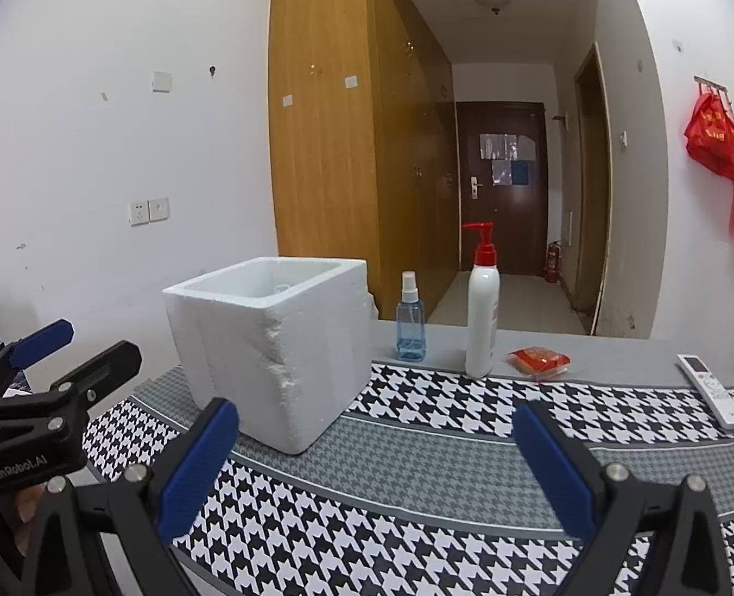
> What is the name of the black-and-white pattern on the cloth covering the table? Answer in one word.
Houndstooth
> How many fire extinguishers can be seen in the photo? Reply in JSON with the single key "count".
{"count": 1}
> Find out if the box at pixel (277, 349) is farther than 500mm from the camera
No.
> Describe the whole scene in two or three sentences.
A table with a patterned cloth holds an open white foam container, two bottles, a small red packet and a white remote control, with black and blue gripper parts in the foreground. Behind it are tall wooden cabinets and a hallway leading to a dark brown door. A red bag hangs on the white wall at the right.
